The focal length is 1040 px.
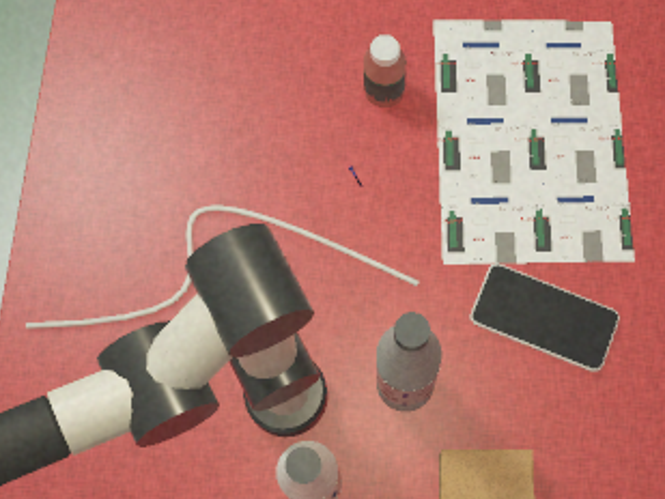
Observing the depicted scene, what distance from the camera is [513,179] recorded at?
1143 millimetres

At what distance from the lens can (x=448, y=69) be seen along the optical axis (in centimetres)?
118.8

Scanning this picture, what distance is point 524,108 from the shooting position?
1169 mm

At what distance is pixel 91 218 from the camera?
1.148 meters

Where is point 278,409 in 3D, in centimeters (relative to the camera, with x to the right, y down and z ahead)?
(-5.0, 15.3, 100.7)

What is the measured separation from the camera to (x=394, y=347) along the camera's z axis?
2.926 feet

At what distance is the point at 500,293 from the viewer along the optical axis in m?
1.094

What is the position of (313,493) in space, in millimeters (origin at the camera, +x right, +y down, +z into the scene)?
(-16, 214, 919)

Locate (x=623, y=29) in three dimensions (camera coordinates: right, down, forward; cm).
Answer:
(34.0, -26.0, 119.7)

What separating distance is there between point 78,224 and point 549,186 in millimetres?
508

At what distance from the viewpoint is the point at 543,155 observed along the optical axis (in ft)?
3.773

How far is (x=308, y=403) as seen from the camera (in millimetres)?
1040

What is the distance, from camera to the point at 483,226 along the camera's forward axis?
3.697ft
